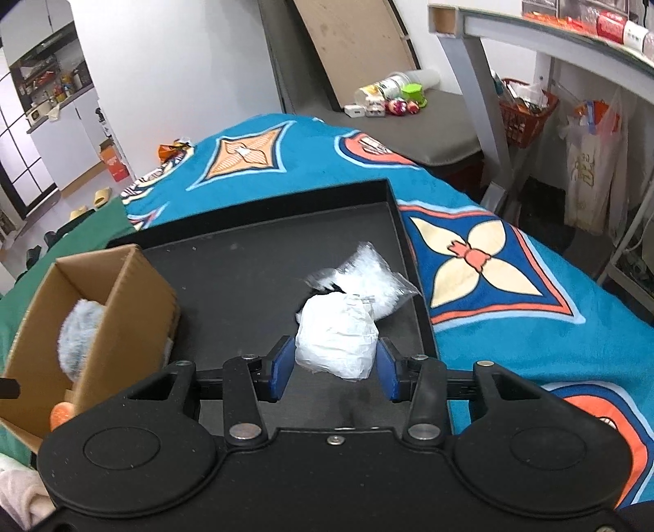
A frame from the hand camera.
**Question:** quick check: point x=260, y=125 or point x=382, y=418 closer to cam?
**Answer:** point x=382, y=418

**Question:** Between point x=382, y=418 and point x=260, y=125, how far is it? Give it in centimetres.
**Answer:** 55.3

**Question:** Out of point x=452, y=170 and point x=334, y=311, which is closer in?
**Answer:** point x=334, y=311

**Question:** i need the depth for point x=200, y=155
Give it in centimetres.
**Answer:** 50.6

